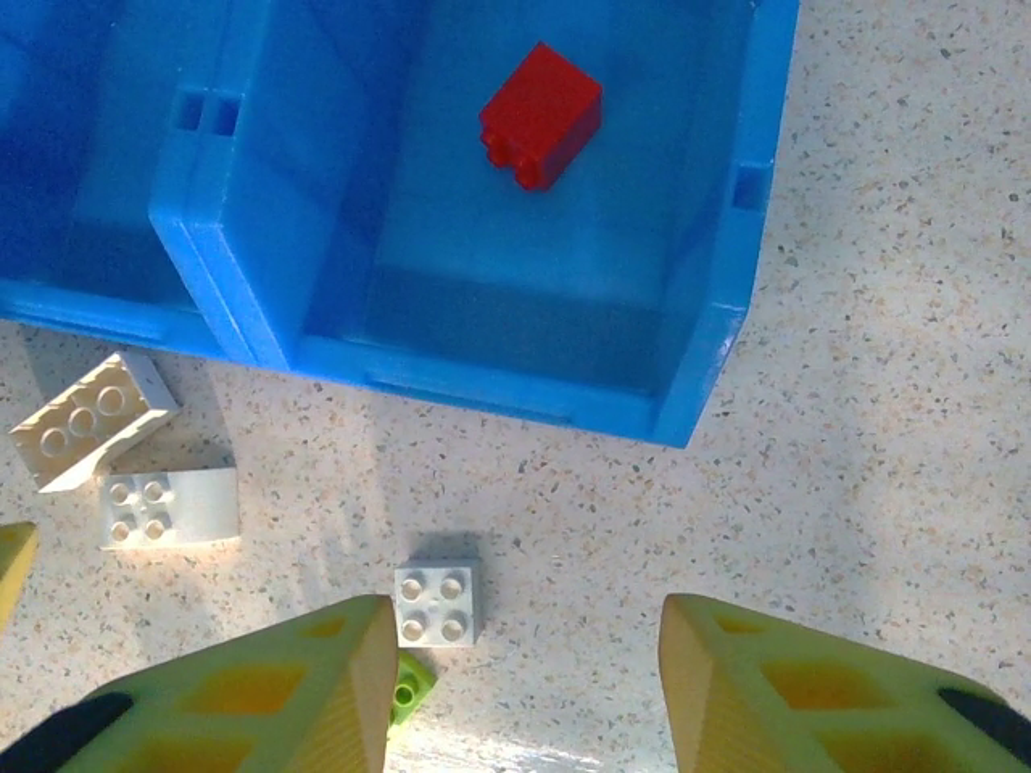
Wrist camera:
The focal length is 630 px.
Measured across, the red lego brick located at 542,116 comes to 41 mm.
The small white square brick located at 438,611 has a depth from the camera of 250 mm.
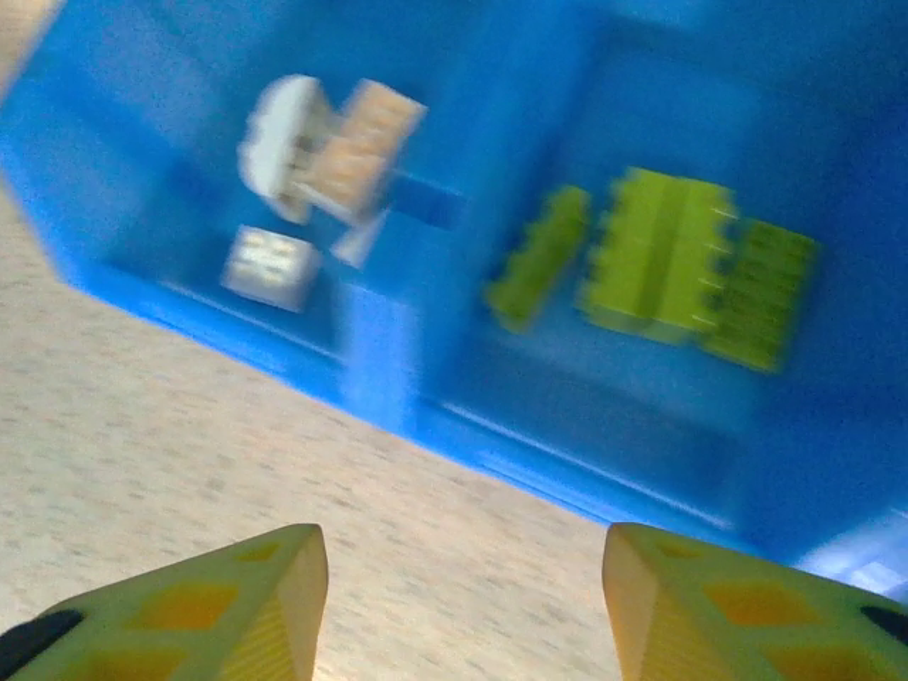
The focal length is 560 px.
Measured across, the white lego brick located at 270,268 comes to 40 mm.
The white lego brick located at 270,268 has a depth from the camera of 258 mm.
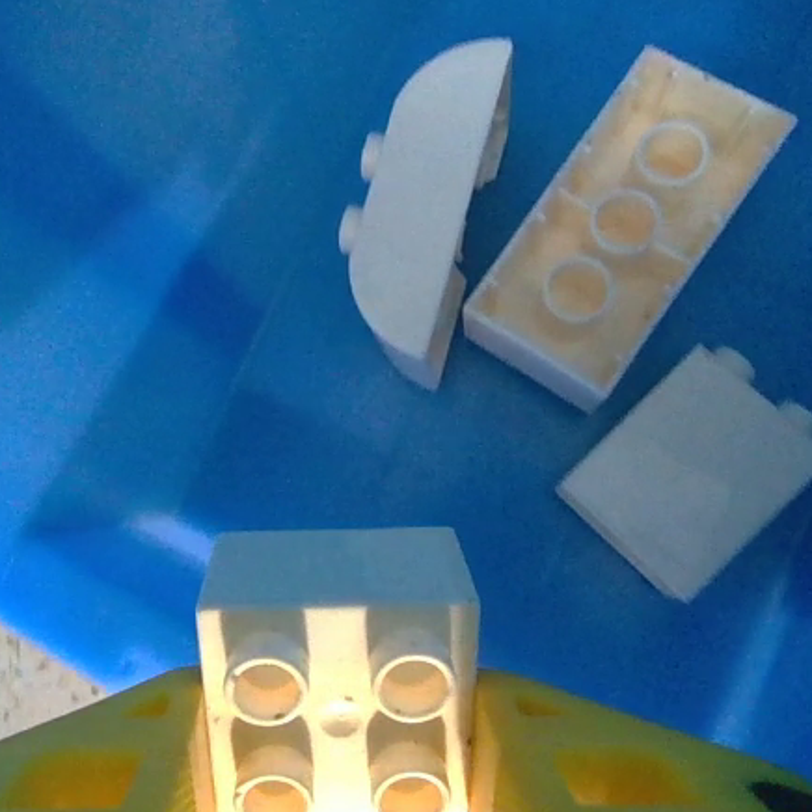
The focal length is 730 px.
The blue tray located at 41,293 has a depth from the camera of 105 mm.
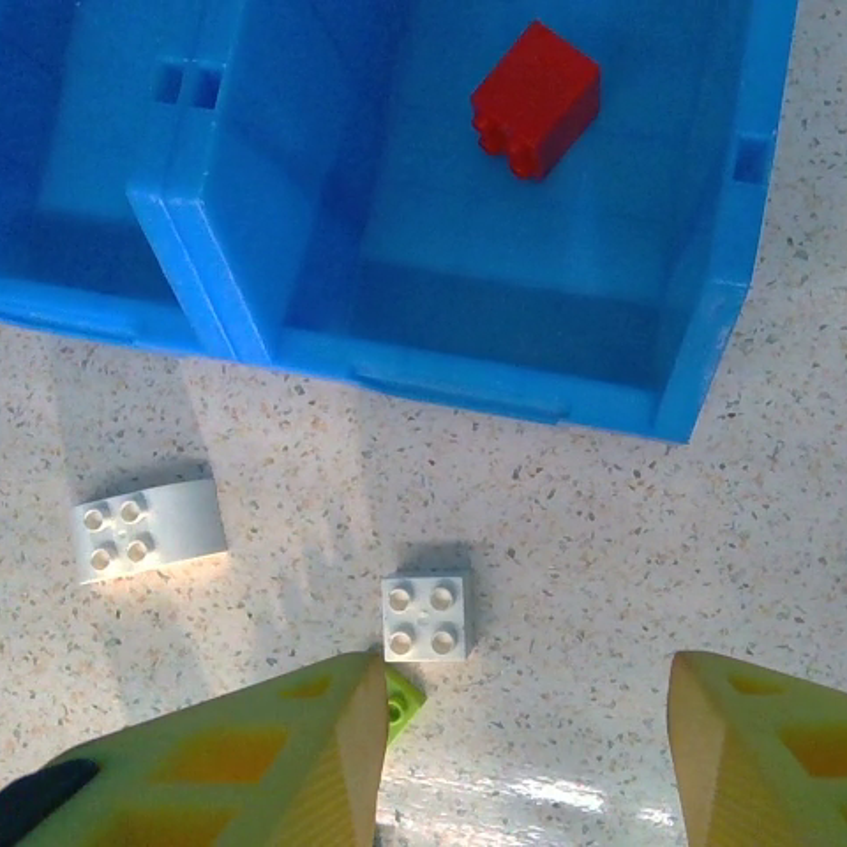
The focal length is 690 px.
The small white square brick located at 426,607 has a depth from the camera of 260 mm.
